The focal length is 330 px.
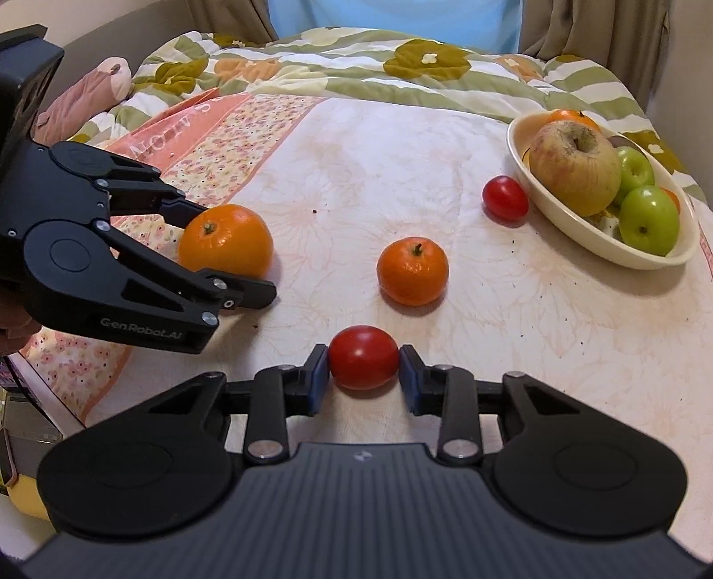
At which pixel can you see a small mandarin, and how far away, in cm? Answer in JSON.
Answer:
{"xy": [412, 272], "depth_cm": 17.0}

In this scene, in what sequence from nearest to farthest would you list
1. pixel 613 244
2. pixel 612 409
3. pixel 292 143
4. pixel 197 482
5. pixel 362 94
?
pixel 197 482, pixel 612 409, pixel 613 244, pixel 292 143, pixel 362 94

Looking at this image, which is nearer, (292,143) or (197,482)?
(197,482)

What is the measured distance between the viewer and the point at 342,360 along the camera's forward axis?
5.21 inches

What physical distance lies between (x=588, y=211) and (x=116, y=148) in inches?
16.93

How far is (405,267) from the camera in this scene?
0.172 meters

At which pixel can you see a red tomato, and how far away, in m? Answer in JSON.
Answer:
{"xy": [363, 356], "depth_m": 0.131}

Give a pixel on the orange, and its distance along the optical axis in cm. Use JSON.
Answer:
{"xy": [227, 240], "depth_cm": 16.7}

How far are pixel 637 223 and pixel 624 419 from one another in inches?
5.27

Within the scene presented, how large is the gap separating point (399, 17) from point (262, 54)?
24.68 inches

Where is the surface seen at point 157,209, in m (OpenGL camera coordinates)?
(-0.125, 0.041, -0.175)

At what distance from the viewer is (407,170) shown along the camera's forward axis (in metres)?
0.263

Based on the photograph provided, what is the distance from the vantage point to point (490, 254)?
20.8 centimetres

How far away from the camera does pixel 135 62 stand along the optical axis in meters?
0.869

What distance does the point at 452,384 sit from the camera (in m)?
0.089

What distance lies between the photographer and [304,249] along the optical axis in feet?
0.717

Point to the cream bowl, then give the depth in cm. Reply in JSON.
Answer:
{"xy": [579, 231], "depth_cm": 18.3}

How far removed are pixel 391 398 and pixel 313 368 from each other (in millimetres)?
59

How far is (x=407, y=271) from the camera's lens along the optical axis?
17.1 cm

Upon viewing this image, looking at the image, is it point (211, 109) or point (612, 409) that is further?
point (211, 109)

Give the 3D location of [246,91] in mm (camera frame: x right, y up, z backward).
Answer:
(-324, 525, -800)
